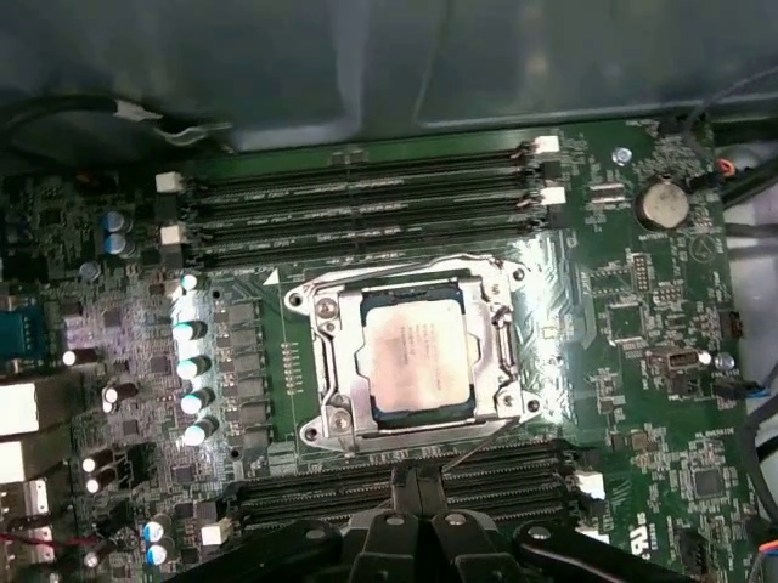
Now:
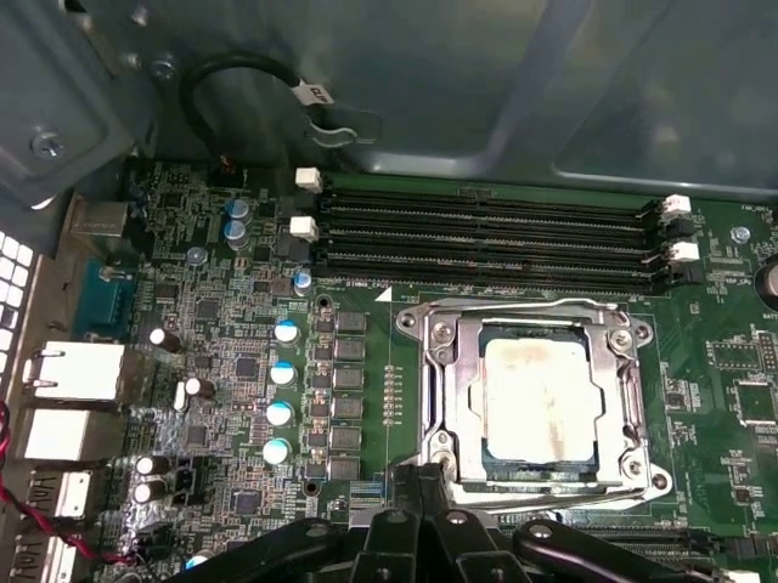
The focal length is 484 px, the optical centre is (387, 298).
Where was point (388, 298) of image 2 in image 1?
[275, 280]
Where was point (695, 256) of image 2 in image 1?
[561, 200]
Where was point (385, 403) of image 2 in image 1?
[286, 376]
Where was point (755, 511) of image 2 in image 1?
[617, 416]
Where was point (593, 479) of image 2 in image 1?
[472, 415]
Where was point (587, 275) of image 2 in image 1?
[464, 226]
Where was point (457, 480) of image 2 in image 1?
[354, 433]
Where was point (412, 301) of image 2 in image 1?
[298, 280]
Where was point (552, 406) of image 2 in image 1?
[432, 359]
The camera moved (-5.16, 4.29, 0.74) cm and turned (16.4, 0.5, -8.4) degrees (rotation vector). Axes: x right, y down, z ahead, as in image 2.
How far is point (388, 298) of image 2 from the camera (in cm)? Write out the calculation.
Match in image 1: (275, 280)
Lens distortion: small
Corrected for the turn = (275, 280) rotated by (-16.4, -0.5, 8.4) degrees = (261, 403)
Disparity in x = 261 - 388 = -127 px
Pixels from centre = 261 - 387 = -126 px
Depth = (focal length * move right - pixels from centre * move ahead) / disparity = (484 * (-5.16) - (-126) * 0.74) / (-127) = (-2497.44 - (-93.24)) / (-127) = -2404.2 / (-127) = 18.9 cm
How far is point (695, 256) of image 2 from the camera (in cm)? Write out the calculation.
Match in image 1: (561, 200)
Lens distortion: small
Corrected for the turn = (561, 200) rotated by (-16.4, -0.5, 8.4) degrees = (557, 365)
Disparity in x = 557 - 695 = -138 px
Pixels from centre = 557 - 387 = 170 px
Depth = (focal length * move right - pixels from centre * move ahead) / disparity = (484 * (-5.16) - 170 * 0.74) / (-138) = (-2497.44 - 125.8) / (-138) = -2623.24 / (-138) = 19.0 cm
